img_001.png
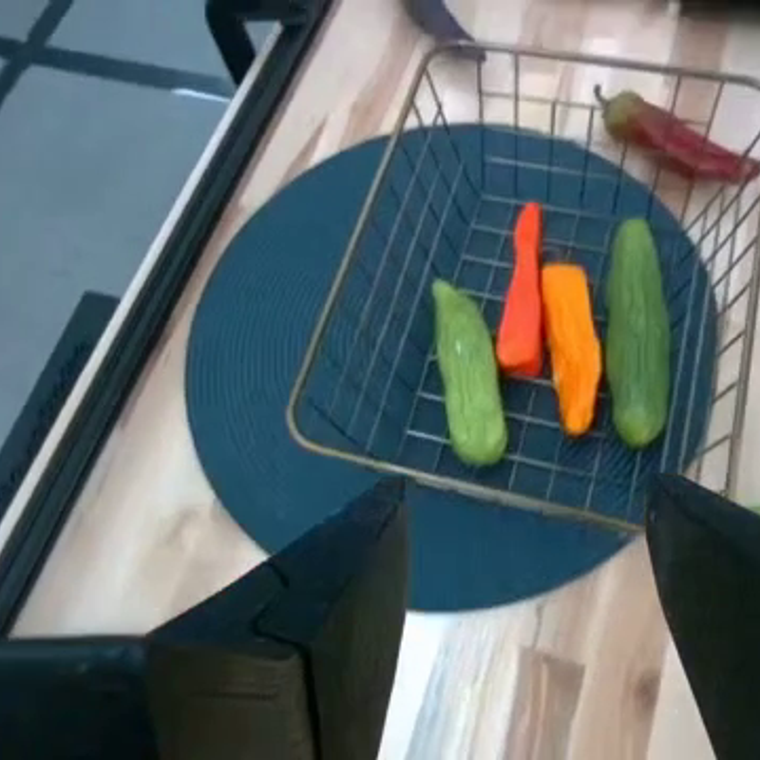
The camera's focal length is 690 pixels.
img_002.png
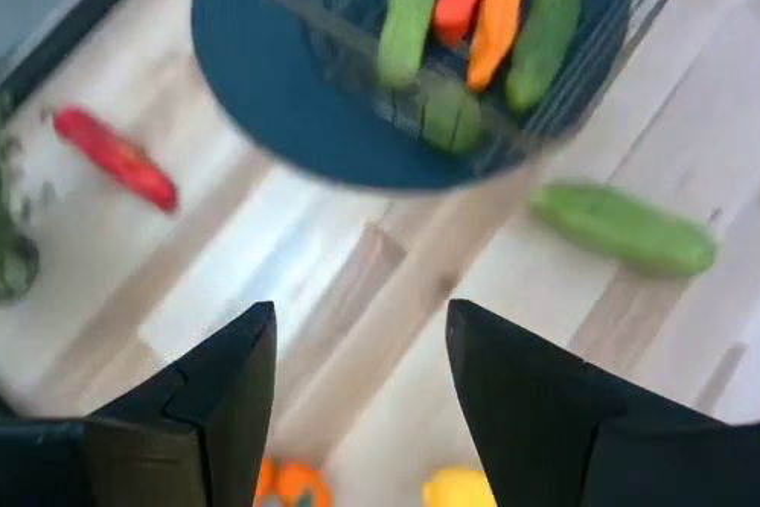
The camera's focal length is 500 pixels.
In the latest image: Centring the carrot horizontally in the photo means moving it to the left.
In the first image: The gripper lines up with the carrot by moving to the right.
